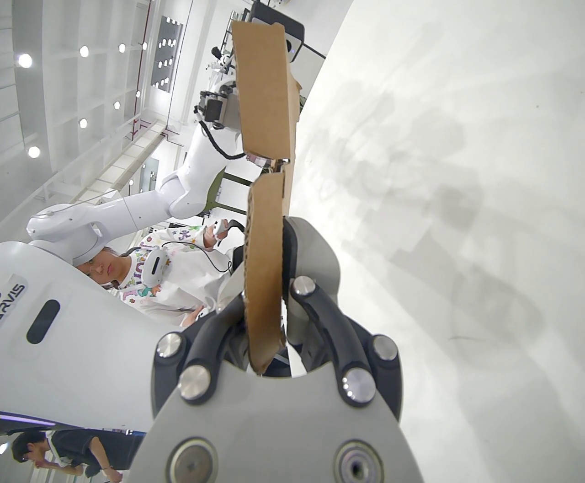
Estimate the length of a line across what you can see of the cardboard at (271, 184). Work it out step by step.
Real span ≈ 12.9 cm
Edge pixels: (264, 24), (279, 349)
Span in pixels = sqrt((279 - 264)^2 + (349 - 24)^2) = 325 px
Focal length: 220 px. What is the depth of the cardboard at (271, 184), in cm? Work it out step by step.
Distance from the camera = focal length * real span / span in pixels = 220 * 12.9 / 325 = 8.7 cm
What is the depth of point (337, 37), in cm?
49.6
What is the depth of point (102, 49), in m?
3.80
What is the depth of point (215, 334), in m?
0.07
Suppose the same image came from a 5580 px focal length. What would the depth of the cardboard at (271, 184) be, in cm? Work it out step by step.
Distance from the camera = focal length * real span / span in pixels = 5580 * 12.9 / 325 = 221.5 cm
